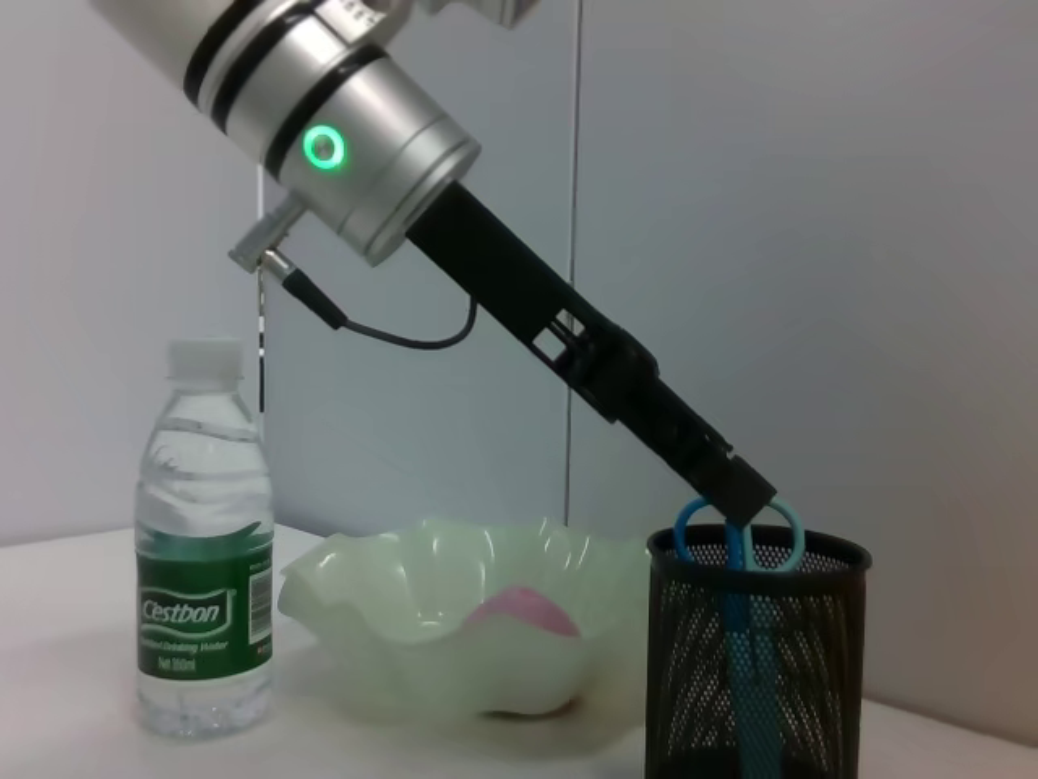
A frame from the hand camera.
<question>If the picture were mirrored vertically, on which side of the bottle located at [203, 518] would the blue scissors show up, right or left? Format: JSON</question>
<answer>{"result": "right"}</answer>
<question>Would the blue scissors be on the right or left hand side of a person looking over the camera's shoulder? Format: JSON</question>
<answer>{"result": "right"}</answer>
